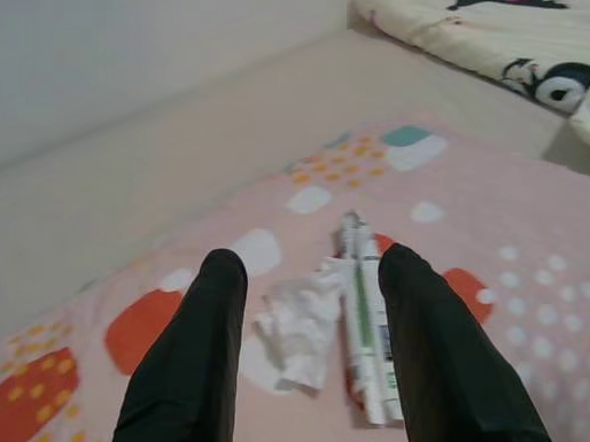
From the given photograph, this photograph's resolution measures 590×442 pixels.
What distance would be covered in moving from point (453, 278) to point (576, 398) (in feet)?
0.361

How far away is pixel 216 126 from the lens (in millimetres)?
787

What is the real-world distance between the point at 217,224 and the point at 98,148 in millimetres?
489

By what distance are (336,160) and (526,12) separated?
680mm

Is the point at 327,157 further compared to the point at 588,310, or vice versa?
the point at 327,157

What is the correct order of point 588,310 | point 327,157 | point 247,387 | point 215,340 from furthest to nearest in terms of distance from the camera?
1. point 327,157
2. point 588,310
3. point 247,387
4. point 215,340

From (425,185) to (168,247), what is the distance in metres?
0.225

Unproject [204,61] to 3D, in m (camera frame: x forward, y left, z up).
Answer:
(0.857, 0.169, 0.298)

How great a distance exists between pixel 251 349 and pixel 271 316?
2.7 cm

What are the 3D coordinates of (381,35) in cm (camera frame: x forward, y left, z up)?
(95.5, -17.7, 38.2)

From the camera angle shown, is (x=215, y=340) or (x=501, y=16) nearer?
(x=215, y=340)

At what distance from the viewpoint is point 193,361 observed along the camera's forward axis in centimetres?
6.7

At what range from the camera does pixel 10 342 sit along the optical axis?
0.334 m

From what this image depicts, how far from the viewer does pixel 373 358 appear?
0.286 metres

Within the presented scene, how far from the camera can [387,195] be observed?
398mm

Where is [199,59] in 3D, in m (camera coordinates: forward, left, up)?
(0.849, 0.178, 0.299)

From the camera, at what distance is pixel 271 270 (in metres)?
0.345

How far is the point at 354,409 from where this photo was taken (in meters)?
0.277

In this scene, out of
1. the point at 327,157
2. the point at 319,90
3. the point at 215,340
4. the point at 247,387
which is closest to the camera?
the point at 215,340

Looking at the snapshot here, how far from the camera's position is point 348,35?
38.26 inches

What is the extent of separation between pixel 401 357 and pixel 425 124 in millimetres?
441

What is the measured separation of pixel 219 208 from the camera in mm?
418

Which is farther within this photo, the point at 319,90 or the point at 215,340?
the point at 319,90
